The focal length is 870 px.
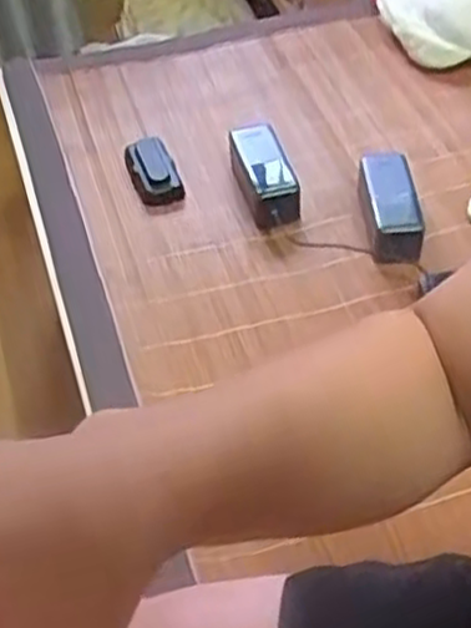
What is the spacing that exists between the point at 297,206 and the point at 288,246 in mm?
46

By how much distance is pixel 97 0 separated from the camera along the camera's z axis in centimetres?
192.7

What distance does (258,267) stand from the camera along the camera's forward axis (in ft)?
3.097

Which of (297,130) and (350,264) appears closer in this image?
(350,264)

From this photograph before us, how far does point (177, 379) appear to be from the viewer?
0.847 m

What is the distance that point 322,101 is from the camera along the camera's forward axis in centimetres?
109.9

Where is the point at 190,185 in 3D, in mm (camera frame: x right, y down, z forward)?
(-52, -149, 1009)

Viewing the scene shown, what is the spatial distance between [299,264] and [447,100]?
1.057 ft

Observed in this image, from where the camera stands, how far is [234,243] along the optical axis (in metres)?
0.961

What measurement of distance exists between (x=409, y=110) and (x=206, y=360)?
438 mm

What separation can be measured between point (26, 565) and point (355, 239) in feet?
2.674

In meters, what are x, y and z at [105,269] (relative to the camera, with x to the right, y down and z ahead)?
(-0.138, -0.047, 0.927)

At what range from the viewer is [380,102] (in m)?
1.085

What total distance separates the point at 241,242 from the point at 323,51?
343 millimetres

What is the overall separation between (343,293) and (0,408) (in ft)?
3.209

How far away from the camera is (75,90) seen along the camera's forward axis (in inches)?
44.13

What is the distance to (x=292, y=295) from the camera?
3.070 ft

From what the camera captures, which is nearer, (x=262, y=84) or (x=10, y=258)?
(x=262, y=84)

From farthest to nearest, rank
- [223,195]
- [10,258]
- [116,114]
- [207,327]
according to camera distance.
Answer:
1. [10,258]
2. [116,114]
3. [223,195]
4. [207,327]

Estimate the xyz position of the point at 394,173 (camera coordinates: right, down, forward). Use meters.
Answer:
(0.174, -0.154, 0.947)

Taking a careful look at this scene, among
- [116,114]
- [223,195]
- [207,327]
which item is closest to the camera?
[207,327]

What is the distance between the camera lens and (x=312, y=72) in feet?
3.719

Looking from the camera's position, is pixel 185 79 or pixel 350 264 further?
pixel 185 79
